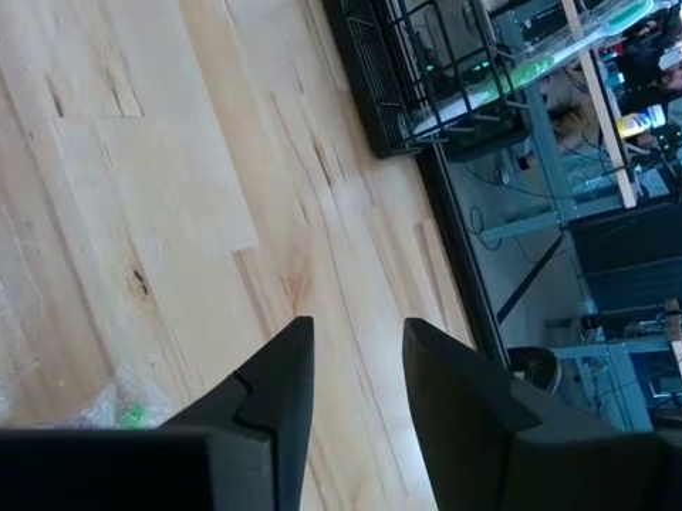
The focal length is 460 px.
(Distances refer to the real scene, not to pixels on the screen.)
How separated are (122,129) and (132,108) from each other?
0.013 metres

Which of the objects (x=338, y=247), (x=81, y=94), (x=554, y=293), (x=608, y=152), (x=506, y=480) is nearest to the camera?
(x=506, y=480)

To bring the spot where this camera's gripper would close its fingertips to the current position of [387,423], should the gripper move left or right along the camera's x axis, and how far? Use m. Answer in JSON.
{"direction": "right", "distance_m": 0.025}

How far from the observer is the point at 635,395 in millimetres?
2952

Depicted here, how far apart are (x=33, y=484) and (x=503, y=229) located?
10.304 feet

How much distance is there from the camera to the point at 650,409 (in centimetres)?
299.9

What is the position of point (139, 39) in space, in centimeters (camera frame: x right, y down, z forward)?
(-9.4, -10.1, 21.1)

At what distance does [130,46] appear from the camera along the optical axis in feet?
0.675

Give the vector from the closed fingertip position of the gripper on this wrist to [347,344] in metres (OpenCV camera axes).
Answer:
(-0.001, 0.036, 0.175)

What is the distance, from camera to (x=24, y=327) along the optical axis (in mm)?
147

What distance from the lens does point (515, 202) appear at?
3287 mm

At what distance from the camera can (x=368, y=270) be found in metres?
0.322

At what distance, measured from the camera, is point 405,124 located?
38.9 cm

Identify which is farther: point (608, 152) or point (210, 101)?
point (608, 152)

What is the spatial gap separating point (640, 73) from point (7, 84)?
3.408 m

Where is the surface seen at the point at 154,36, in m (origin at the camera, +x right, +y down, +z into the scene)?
(-0.090, -0.106, 0.218)

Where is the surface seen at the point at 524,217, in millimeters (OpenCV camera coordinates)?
(1192, -244, 3077)

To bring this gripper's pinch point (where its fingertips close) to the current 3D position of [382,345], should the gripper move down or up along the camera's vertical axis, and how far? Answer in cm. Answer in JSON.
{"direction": "down", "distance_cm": 4.2}

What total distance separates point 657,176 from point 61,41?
3.379 m

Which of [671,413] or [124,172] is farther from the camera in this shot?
[671,413]

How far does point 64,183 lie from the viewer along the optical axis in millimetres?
169

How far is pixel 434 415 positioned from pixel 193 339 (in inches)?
5.50

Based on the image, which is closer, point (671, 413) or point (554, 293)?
point (671, 413)

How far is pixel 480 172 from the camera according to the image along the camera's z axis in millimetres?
3202

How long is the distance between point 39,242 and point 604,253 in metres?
5.011

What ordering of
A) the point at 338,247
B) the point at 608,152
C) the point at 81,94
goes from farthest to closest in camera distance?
the point at 608,152
the point at 338,247
the point at 81,94

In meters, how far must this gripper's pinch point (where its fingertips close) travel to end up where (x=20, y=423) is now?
0.116
